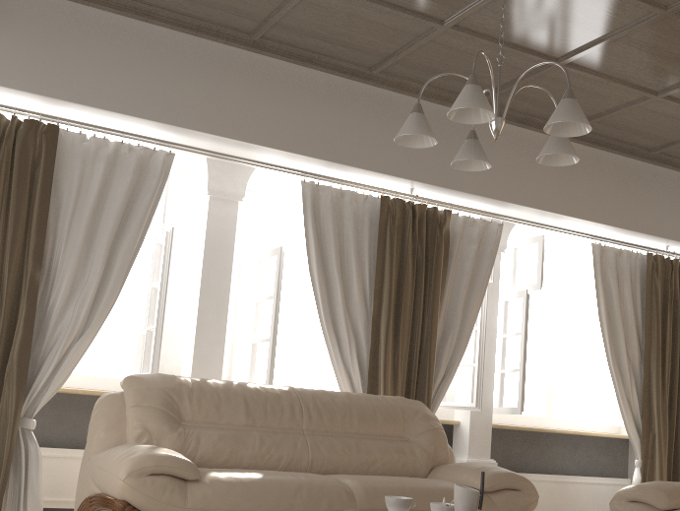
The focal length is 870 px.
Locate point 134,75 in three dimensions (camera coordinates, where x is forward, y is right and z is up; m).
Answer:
(4.89, -1.14, 0.99)

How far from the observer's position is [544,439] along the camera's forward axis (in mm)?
7019

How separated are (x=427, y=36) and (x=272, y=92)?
99 cm

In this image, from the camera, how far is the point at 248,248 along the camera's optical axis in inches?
241

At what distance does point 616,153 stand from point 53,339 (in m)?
4.20

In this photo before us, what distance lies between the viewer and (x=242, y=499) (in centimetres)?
359

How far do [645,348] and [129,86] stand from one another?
13.8ft

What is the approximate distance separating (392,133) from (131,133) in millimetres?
1659

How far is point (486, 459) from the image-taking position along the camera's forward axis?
627 cm

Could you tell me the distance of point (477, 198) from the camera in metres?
5.96

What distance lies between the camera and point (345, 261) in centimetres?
559

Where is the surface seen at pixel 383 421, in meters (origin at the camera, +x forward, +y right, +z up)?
(4.67, 0.23, -0.90)

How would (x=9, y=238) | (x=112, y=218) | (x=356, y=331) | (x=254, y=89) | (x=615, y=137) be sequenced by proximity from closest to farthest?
(x=9, y=238) → (x=112, y=218) → (x=254, y=89) → (x=356, y=331) → (x=615, y=137)

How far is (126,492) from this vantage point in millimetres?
3391

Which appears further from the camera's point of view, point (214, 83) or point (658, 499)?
point (214, 83)

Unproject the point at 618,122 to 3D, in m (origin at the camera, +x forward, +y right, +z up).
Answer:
(6.03, 1.91, 0.91)

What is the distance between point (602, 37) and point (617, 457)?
13.0 ft

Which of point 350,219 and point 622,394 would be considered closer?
point 350,219

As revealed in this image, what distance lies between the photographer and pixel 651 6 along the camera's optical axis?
4383mm

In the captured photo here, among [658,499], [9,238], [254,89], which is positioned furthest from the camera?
[254,89]

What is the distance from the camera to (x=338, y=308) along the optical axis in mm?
5490

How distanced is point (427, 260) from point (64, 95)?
8.15 ft
